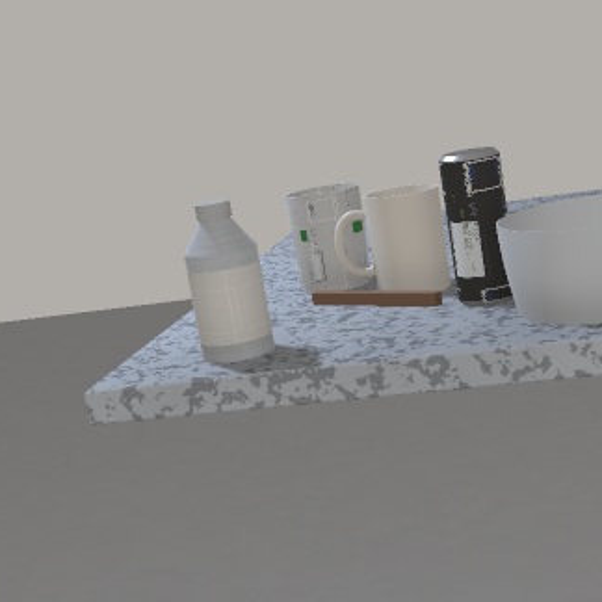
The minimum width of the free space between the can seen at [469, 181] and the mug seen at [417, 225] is 0.052 m.
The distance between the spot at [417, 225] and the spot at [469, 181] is 0.109 m.
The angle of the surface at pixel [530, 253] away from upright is 4°.
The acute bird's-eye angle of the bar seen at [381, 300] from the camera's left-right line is 41°.
